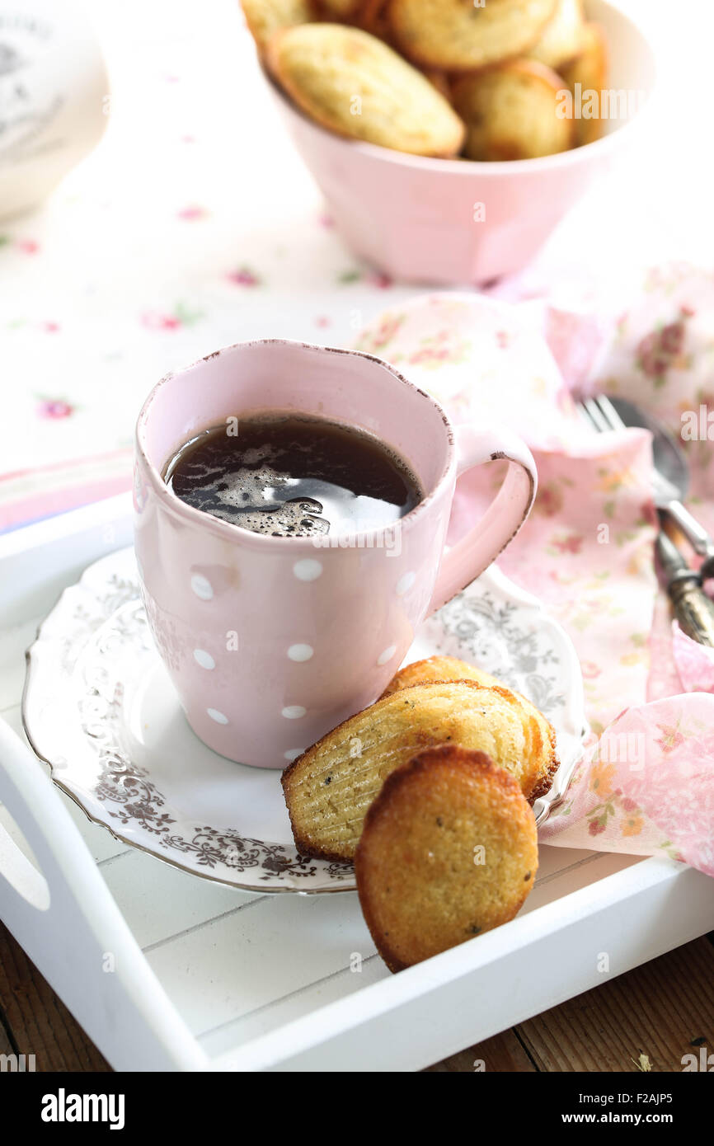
<question>Figure out the length of the madeleine cookie at [392, 743].</question>
<answer>7.0 cm</answer>
<question>What's the real length of the white saucer at [202, 787], longest dimension?</question>
<answer>16.0 cm</answer>
<question>Measure the width of the pink polka dot mug at [306, 590] from the image.</question>
<answer>9.0 cm</answer>
<question>So how far is the pink polka dot mug at [306, 590] from the mug handle at [496, 513]?</question>
<answer>8.3 cm</answer>
<question>What's the distance to the mug handle at [496, 513] from the camera position?</question>
<answer>51.9 cm</answer>
